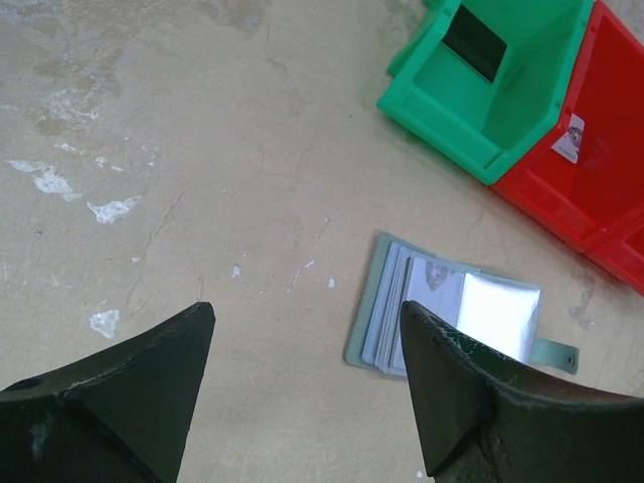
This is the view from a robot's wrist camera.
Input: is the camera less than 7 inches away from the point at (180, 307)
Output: nope
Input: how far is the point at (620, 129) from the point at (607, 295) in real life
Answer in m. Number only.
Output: 0.175
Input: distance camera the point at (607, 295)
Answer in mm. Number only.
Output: 405
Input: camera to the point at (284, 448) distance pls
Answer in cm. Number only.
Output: 26.7
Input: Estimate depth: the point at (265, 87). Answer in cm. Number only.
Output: 29.6
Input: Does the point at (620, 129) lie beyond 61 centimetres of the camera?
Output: nope
